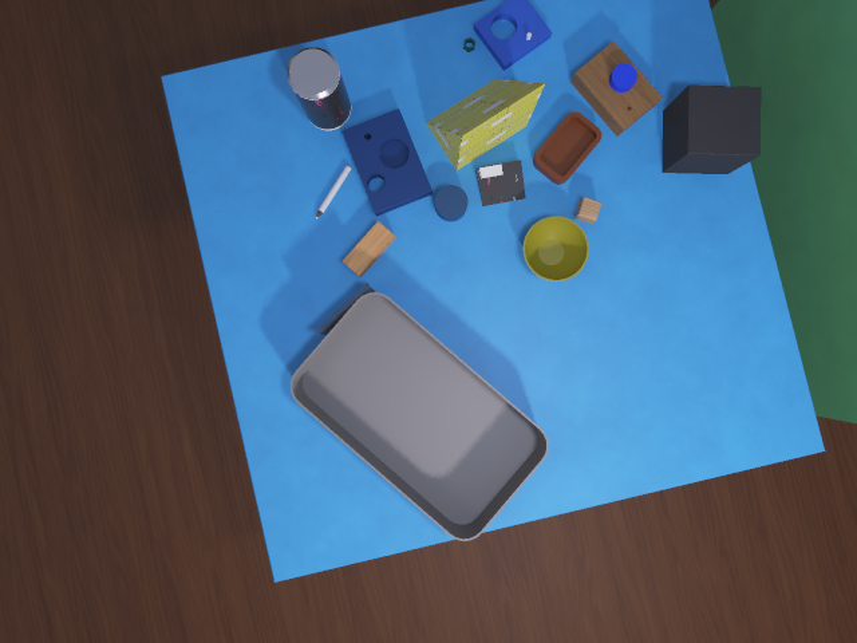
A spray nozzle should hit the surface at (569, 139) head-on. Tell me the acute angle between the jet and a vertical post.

0°.

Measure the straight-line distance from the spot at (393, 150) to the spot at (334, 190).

102mm.

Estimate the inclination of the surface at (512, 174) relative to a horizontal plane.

21°.

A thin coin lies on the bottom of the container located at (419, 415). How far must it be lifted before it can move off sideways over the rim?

63mm.

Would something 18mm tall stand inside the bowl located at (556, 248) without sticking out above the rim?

Yes.

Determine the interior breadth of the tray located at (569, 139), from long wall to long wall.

45mm.

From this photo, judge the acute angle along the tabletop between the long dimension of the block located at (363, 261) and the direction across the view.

49°.

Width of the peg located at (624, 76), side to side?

35mm.

